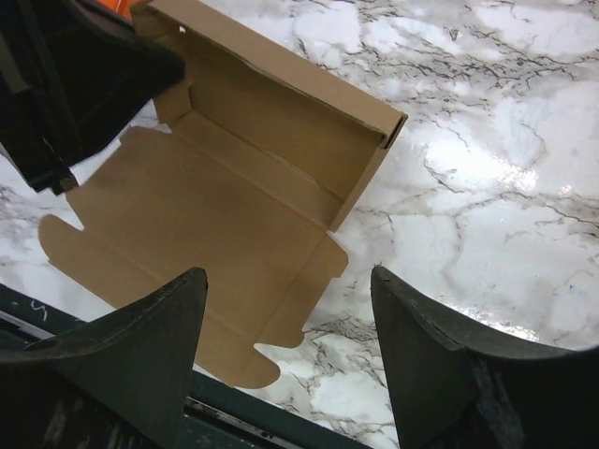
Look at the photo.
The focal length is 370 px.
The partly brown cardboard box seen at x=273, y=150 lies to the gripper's left.
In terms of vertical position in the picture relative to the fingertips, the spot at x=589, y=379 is further down.
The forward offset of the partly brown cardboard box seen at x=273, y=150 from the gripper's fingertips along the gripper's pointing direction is 11 centimetres.
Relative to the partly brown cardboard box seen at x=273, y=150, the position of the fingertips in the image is lower.
